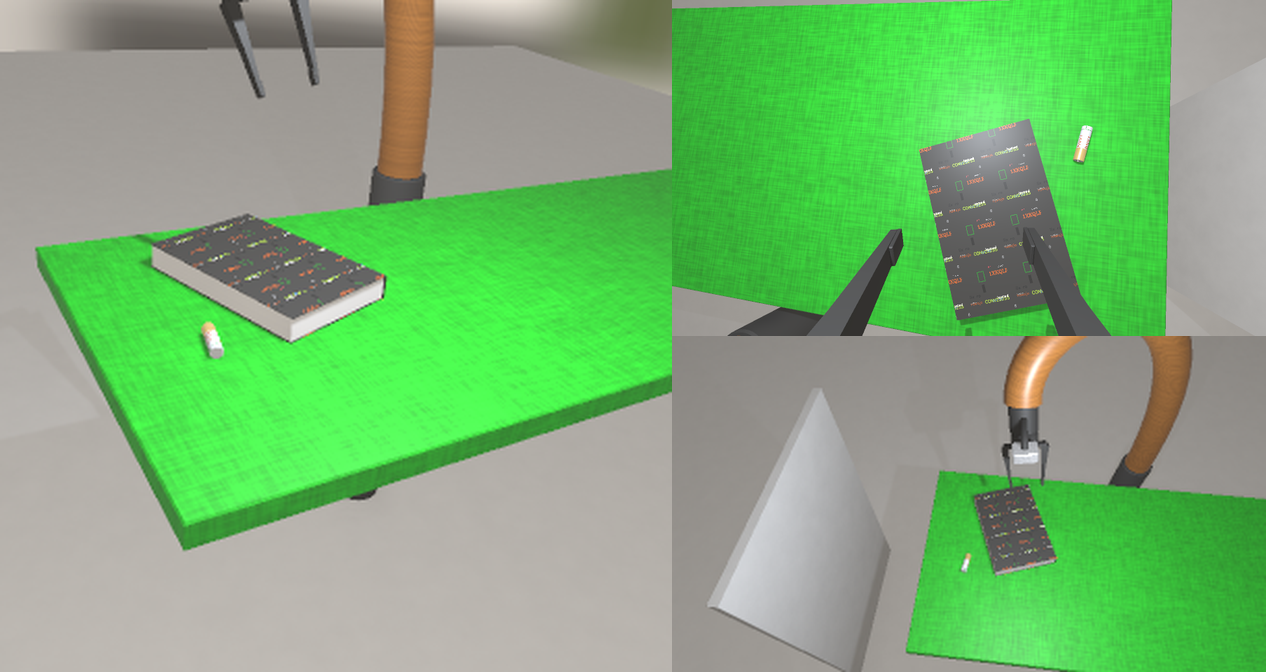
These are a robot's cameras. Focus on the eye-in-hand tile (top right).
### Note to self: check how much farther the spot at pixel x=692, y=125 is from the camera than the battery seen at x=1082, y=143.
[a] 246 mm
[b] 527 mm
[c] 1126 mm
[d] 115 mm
d

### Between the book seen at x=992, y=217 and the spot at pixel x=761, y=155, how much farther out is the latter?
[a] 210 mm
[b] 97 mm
b

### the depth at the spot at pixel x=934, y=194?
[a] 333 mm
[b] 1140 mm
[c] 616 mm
a

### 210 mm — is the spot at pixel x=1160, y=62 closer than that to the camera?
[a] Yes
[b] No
b

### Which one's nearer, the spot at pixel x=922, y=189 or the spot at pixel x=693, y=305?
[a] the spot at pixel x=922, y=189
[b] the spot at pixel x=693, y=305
a

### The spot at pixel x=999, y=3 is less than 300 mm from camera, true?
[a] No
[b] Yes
a

